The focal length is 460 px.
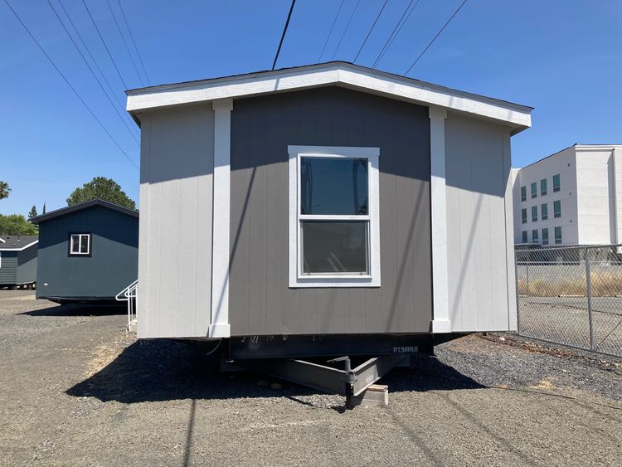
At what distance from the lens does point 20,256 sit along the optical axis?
24.0 m

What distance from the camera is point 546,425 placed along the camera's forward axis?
3820 millimetres

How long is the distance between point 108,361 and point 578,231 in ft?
139

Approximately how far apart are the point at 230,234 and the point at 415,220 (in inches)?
75.4

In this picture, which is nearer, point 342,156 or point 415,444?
point 415,444

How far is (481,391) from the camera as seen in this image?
4828 mm

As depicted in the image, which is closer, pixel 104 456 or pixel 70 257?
pixel 104 456

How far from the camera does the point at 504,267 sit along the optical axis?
4.93m

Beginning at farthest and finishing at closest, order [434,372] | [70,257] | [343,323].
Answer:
[70,257] → [434,372] → [343,323]

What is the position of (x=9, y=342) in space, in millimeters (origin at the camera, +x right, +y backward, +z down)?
(-5474, -8312, 1973)

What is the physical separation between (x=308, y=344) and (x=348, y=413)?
0.89 meters

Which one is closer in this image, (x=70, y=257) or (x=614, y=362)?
(x=614, y=362)

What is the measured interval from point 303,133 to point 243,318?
6.54ft

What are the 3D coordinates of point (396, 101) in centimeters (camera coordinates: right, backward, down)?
(91, -488, -141)

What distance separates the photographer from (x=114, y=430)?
3.76 m

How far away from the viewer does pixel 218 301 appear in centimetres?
452

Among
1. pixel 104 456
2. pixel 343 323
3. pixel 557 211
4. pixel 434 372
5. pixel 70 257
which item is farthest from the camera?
pixel 557 211

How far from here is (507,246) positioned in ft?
16.3

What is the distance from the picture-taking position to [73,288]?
12.2m

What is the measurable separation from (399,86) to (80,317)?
10.9 metres

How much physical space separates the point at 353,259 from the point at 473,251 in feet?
4.26

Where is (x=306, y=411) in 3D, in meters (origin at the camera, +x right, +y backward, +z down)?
(-0.04, -4.21, 1.64)

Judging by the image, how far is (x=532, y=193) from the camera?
152 ft
